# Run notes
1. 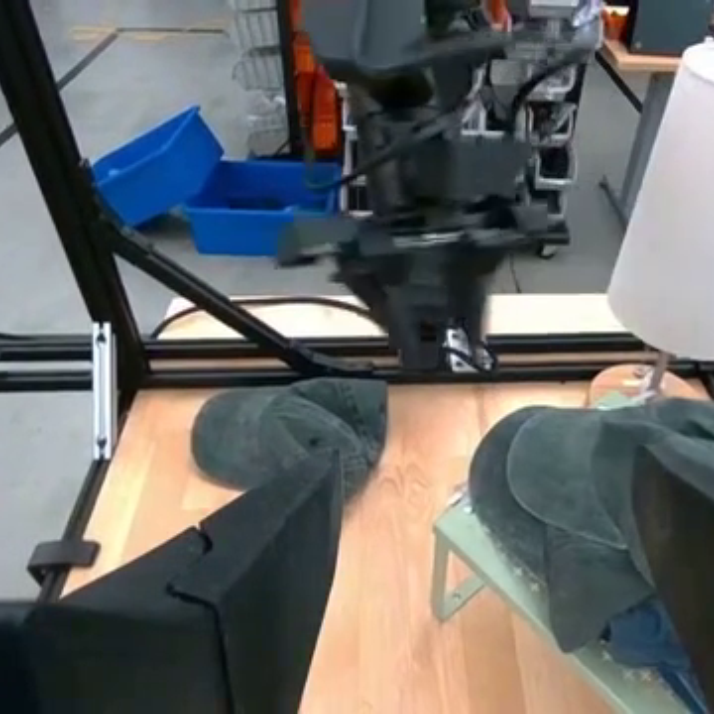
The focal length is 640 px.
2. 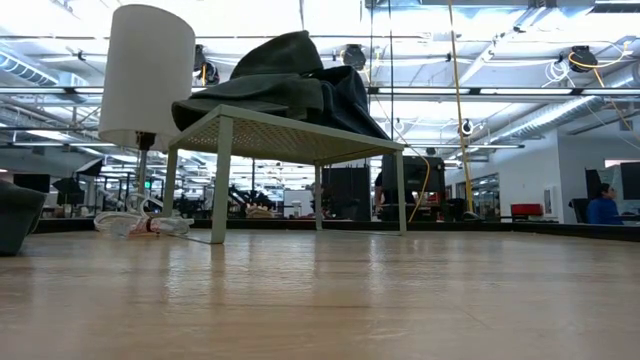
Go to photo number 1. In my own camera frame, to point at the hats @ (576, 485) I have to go down.
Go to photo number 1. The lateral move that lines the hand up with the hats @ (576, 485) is nine centimetres to the right.
